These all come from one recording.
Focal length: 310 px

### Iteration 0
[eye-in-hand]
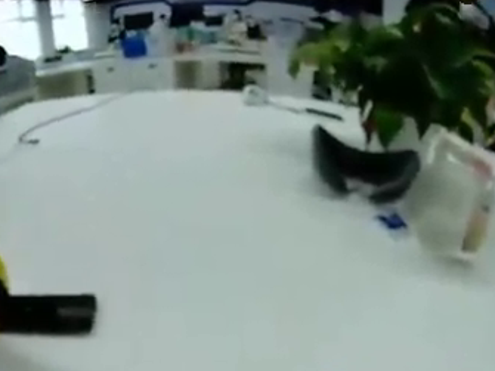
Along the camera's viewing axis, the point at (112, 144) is 60 centimetres out.
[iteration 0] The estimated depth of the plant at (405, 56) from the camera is 40 centimetres.
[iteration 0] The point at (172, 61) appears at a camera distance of 245 centimetres.

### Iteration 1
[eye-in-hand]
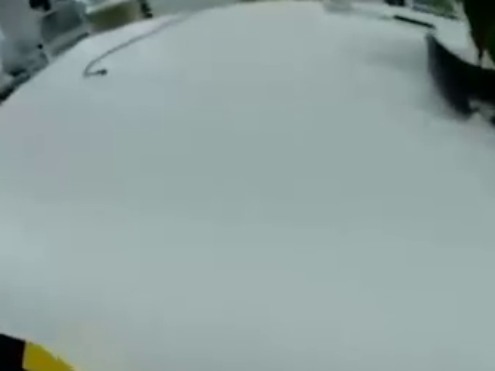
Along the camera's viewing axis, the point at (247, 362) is 17 centimetres out.
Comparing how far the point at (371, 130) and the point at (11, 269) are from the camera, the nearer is the point at (11, 269).
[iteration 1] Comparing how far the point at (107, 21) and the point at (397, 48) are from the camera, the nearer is the point at (397, 48).
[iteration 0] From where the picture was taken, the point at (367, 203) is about 46 centimetres away.

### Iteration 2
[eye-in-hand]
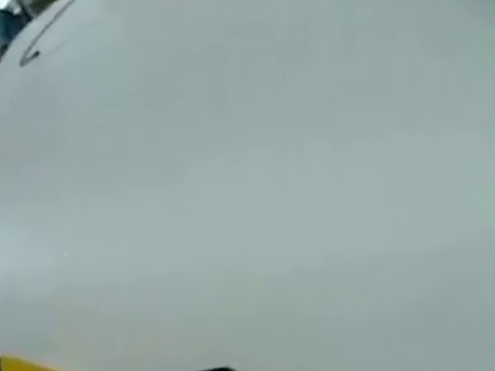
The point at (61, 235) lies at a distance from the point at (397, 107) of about 25 centimetres.
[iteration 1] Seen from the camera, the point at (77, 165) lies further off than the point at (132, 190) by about 6 centimetres.
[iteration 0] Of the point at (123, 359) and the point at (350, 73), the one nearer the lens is the point at (123, 359).
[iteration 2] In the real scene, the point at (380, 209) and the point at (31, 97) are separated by 50 centimetres, point to point.
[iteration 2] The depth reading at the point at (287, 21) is 23 centimetres.
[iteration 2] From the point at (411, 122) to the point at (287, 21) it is 13 centimetres.
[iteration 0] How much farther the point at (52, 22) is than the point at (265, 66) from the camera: 151 centimetres.
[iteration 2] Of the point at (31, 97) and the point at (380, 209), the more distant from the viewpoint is the point at (31, 97).
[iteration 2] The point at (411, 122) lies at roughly 15 centimetres from the camera.
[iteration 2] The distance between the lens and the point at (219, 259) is 15 centimetres.
